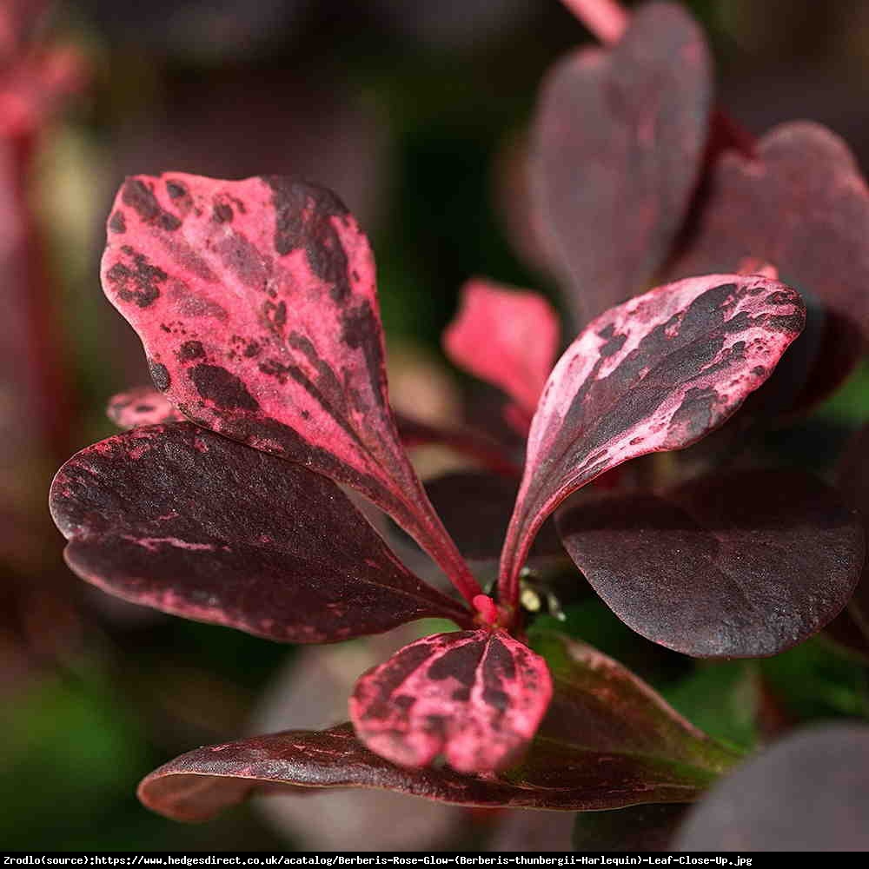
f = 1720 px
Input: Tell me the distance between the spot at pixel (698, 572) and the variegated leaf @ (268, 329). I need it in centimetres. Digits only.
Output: 2.4
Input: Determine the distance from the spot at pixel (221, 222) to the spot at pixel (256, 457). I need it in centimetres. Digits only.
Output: 1.2
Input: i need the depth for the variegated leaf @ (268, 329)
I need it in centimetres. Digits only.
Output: 8.4
